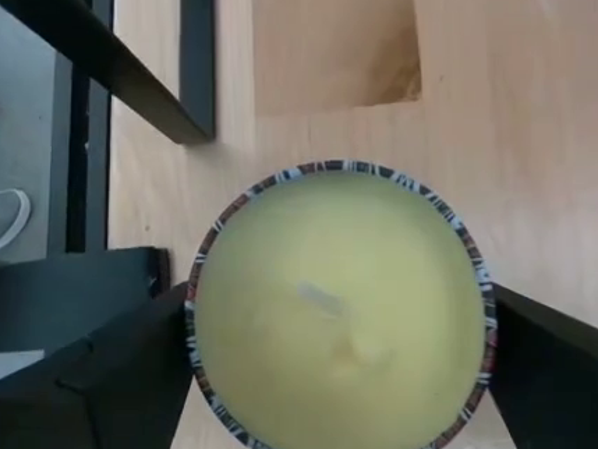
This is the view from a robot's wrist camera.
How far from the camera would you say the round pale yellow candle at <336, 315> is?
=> 87 millimeters
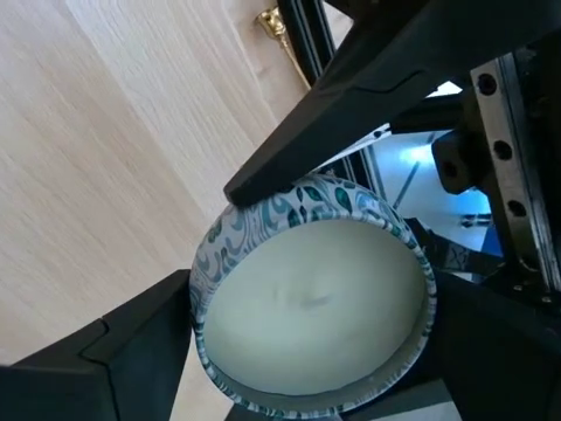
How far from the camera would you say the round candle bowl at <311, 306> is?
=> 96 millimeters
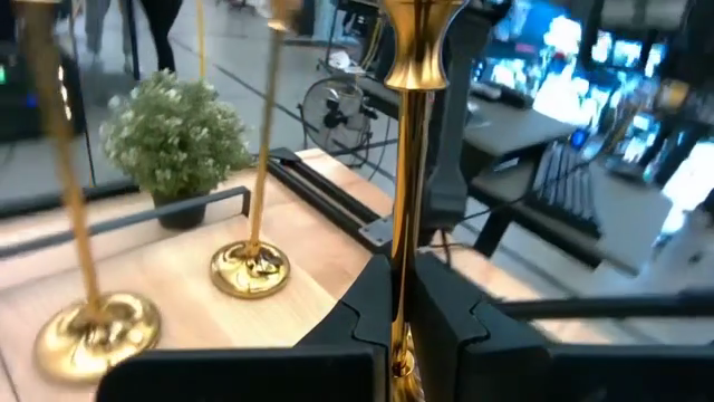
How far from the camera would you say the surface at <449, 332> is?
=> 64 millimeters
